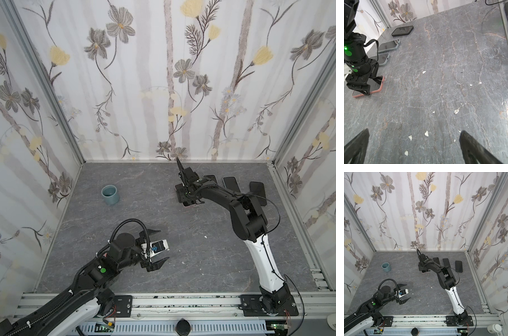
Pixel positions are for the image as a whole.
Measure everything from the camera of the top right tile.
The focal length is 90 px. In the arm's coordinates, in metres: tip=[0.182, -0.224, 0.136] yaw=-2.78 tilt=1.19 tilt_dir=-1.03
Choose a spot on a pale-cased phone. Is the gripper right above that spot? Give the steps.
Pale-cased phone: pixel (381, 58)
Where the gripper would land: (438, 147)
Gap right in the picture ~ -0.229 m
Gap up in the picture ~ 0.365 m
Picture right, in the arm's axes = (cos(yaw), sin(yaw)) = (cos(-2.78), sin(-2.78)) = (-0.935, -0.354)
Picture up, in the arm's axes = (-sin(yaw), cos(yaw)) = (0.354, -0.935)
Move = gap right * picture right + gap up * picture up = -0.229 * (-0.935, -0.354) + 0.365 * (0.354, -0.935) = (0.343, -0.260) m
New position = tip + move = (0.182, -0.224) + (0.343, -0.260) = (0.525, -0.484) m
Distance to move = sqrt(0.343**2 + (-0.260)**2) = 0.430 m
Lined up (within 0.02 m)? 0.430 >= 0.02, so no
